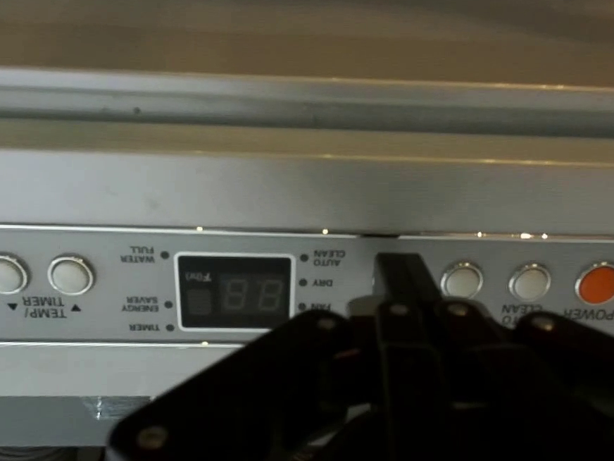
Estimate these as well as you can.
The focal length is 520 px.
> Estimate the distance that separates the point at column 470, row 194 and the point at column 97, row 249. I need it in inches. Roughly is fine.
5 inches.
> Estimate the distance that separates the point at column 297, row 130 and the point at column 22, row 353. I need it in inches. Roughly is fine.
5 inches.
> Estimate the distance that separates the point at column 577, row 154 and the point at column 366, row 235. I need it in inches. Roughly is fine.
3 inches.
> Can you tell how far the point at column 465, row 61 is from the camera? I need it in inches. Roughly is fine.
7 inches.
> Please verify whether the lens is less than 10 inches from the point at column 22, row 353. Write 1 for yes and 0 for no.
1
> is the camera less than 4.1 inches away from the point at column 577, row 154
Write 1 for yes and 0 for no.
0
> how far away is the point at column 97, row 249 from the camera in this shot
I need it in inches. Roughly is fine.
7 inches.
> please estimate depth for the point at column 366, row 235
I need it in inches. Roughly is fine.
7 inches.
